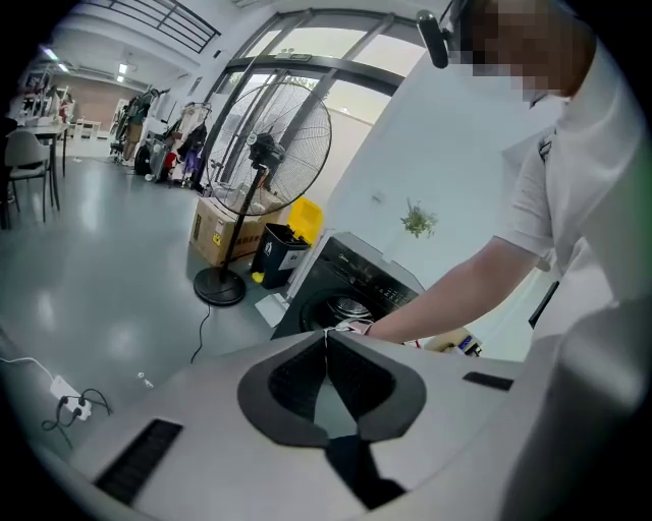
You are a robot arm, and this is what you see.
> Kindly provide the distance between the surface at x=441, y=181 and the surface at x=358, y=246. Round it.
About 103 centimetres.
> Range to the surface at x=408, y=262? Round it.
About 126 centimetres.
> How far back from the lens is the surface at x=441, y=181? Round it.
About 104 centimetres.
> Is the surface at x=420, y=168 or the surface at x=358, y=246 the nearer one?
The surface at x=358, y=246.
